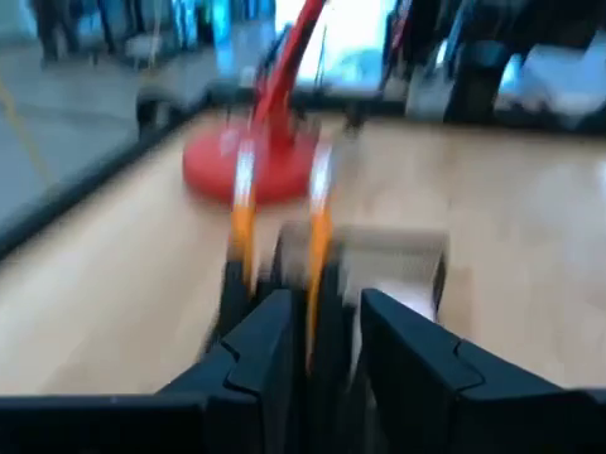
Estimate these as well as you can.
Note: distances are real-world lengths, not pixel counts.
The distance of point column 53, row 124 from point column 284, row 170 is about 311.3 cm.
Taking depth into account, point column 159, row 54 and point column 397, row 410 are 446.5 cm apart.
Along the camera's viewing axis, point column 47, row 179 is 218.6 cm out.
Between point column 159, row 54 and point column 53, row 124, the one more in the foreground is point column 53, row 124.
The depth of point column 284, row 170 exceeds that of point column 397, row 410 by 31.7 cm.
The z-distance from the camera to point column 308, row 196 is 40.6 cm.
The 3D distance between point column 308, row 196 and point column 47, row 179 comes to 228.7 cm.
